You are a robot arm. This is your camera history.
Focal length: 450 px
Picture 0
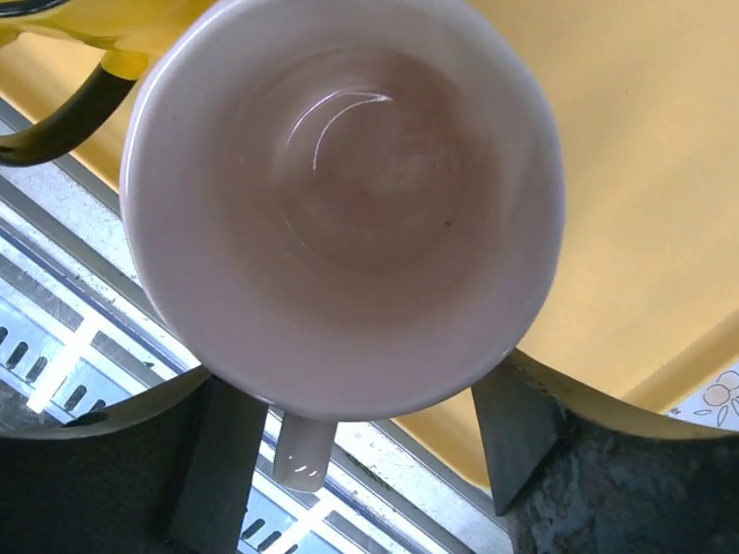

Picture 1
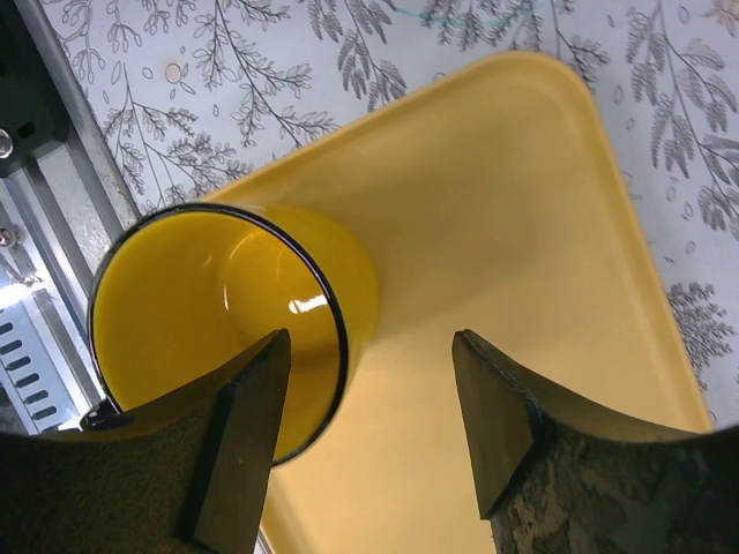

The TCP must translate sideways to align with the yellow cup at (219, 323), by 6.9 cm to the left.
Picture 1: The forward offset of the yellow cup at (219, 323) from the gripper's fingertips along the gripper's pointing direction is 3.5 cm.
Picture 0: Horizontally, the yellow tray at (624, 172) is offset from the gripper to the right.
